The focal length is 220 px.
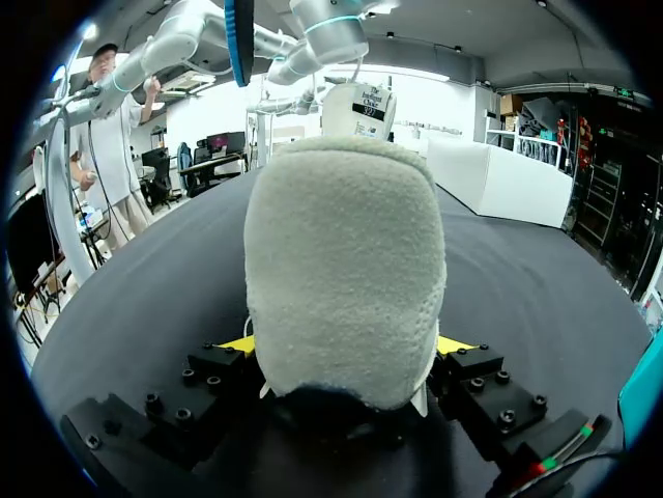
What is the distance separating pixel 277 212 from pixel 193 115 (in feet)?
18.911

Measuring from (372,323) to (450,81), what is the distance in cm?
537.5

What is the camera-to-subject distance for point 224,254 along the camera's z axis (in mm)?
227

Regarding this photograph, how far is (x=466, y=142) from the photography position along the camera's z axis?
1.236ft

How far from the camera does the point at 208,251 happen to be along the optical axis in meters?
0.232

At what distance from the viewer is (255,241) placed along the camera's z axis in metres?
0.059

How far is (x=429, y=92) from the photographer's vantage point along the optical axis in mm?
3364

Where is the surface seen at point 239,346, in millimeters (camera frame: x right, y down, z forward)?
(-48, 41, 83)

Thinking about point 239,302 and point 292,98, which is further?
point 292,98

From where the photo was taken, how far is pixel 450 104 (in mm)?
3427

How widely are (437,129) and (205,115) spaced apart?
4.927 m

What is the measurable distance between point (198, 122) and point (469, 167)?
5512 mm

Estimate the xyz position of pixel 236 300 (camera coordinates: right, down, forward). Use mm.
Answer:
(-94, 38, 165)

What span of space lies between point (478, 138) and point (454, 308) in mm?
5226

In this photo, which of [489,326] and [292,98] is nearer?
[489,326]

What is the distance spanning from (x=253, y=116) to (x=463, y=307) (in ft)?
7.093

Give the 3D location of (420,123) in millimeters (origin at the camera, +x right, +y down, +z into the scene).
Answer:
(1315, -2371, 3262)

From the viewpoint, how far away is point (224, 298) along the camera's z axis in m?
0.167

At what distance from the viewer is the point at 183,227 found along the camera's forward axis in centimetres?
29.9

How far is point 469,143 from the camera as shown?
36.3 cm

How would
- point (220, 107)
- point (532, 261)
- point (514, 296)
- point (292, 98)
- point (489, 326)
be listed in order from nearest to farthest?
1. point (489, 326)
2. point (514, 296)
3. point (532, 261)
4. point (292, 98)
5. point (220, 107)

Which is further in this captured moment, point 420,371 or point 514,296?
point 514,296

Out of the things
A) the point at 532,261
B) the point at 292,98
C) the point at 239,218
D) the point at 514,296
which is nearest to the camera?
the point at 514,296
